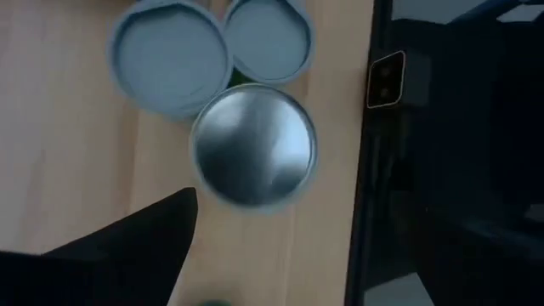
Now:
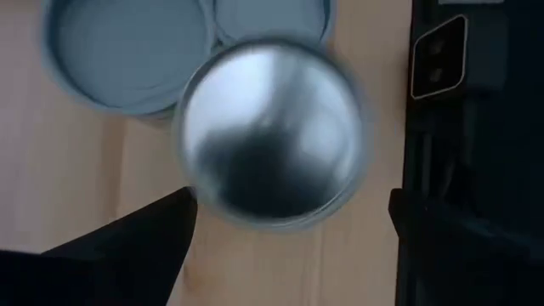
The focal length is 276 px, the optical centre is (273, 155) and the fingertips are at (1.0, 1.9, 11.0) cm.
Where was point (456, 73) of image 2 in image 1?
[396, 93]
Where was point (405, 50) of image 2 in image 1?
[364, 69]
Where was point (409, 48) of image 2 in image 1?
[367, 68]
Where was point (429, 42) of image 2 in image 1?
[380, 67]
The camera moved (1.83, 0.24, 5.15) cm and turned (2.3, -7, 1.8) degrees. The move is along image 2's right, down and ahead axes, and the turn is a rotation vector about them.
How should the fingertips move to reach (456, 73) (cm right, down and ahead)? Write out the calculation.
Same point in image 1: (396, 93)
Lens distortion: small
Corrected for the turn = (396, 93) rotated by (-2.3, 7, -1.8) degrees = (436, 96)
Parallax in y = 96 - 73 = 23 px
Pixels from centre = 96 - 155 = -59 px
Depth = (focal length · move down - pixels from centre · move ahead) / parallax = (276 · 0.24 - (-59) · 5.15) / 23 = (66.24 - (-303.85)) / 23 = 370.09 / 23 = 16.1 cm
Right of the camera ≈ 10.8 cm
Down from the camera ≈ -4.9 cm
Offset = (right, down, depth) - fingertips = (10.8, -4.9, 16.1) - (1.0, 1.9, 11.0) = (9.8, -6.8, 5.1) cm
Between the fingers? no
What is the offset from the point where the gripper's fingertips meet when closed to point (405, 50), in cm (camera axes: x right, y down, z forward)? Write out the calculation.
Same point in image 1: (364, 69)
Lens distortion: small
Corrected for the turn = (364, 69) rotated by (-2.3, 7, -1.8) degrees = (399, 74)
Parallax in y = 74 - 50 = 24 px
Pixels from centre = 74 - 155 = -81 px
Depth = (focal length · move down - pixels from centre · move ahead) / parallax = (276 · 0.24 - (-81) · 5.15) / 24 = (66.24 - (-417.15)) / 24 = 483.39 / 24 = 20.1 cm
Right of the camera = (x - centre x) · depth / focal length = (405 - 273) · 20.1 / 276 = 9.6 cm
Down from the camera = (y - centre y) · depth / focal length = (50 - 155) · 20.1 / 276 = -7.6 cm
Offset = (right, down, depth) - fingertips = (9.6, -7.6, 20.1) - (1.0, 1.9, 11.0) = (8.6, -9.5, 9.1) cm
Between the fingers? no
